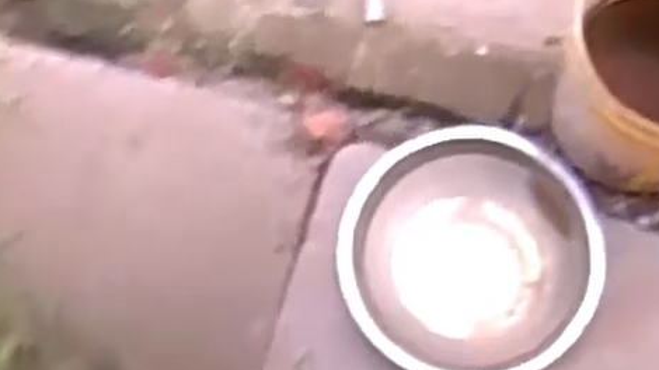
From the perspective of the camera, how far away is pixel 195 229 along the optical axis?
5.751ft

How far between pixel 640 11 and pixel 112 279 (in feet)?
3.286

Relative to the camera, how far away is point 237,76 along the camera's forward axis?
180.3 centimetres

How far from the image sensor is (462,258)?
161.2 cm

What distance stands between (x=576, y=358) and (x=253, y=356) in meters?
0.534

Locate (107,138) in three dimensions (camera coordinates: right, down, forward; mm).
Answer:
(-363, -76, 1739)

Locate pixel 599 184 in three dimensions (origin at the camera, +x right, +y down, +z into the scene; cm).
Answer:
(44.9, -0.1, 171.8)

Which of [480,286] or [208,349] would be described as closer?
[480,286]

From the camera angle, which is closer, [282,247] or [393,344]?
[393,344]

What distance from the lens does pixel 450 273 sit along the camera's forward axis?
5.271 ft

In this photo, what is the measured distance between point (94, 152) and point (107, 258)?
0.581 feet

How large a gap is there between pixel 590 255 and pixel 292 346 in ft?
1.552

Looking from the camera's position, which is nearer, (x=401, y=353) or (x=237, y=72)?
(x=401, y=353)

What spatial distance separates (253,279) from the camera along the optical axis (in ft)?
5.745

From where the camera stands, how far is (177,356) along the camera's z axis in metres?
1.761

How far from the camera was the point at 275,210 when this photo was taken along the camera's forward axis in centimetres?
173.3

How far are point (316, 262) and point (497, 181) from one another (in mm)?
309

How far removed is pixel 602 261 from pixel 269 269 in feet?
1.786

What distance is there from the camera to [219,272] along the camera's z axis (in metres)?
1.759

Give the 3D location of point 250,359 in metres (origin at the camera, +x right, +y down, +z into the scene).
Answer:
(-0.132, 0.292, 1.748)

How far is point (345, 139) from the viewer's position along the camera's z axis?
1774 mm
